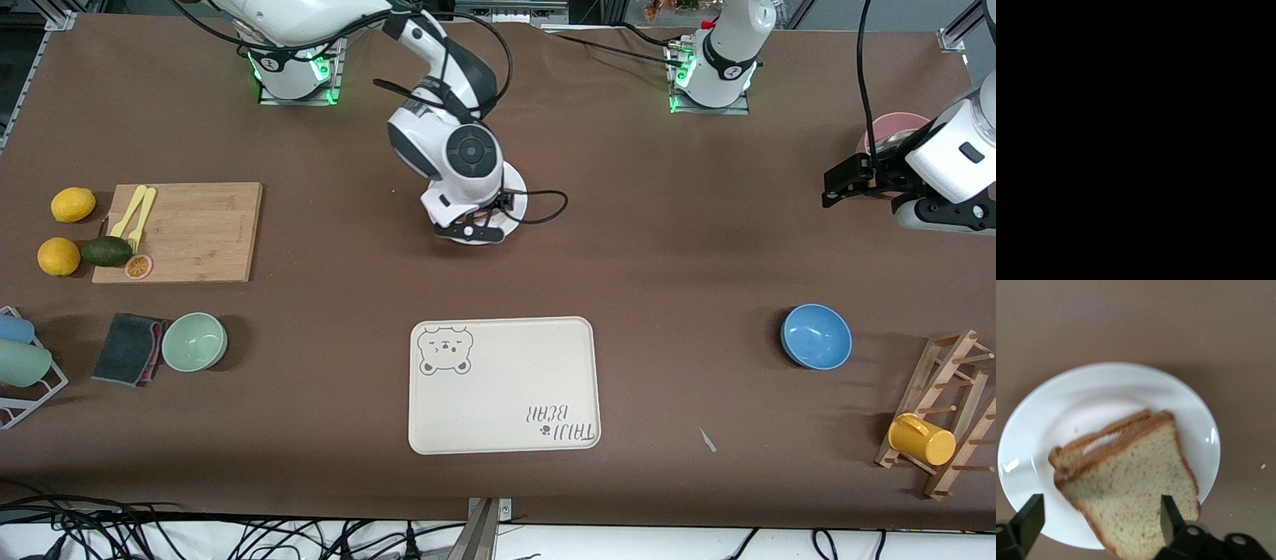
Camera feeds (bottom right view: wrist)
From the current fingertip position, the white plate at [1100, 391] is reached by moving 0.006 m to the left, 0.081 m up and 0.058 m forward.
